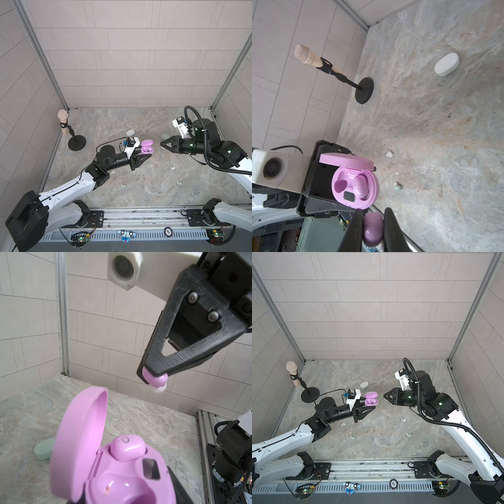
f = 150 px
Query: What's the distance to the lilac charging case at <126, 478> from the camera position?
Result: I'd say 2.6 inches.
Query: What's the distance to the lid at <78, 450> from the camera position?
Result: Maybe 2.4 inches.
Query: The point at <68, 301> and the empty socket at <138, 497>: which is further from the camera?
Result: Looks like the point at <68, 301>.
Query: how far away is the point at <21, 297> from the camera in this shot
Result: 22.4 inches or so.
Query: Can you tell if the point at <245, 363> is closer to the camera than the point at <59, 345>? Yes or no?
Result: yes
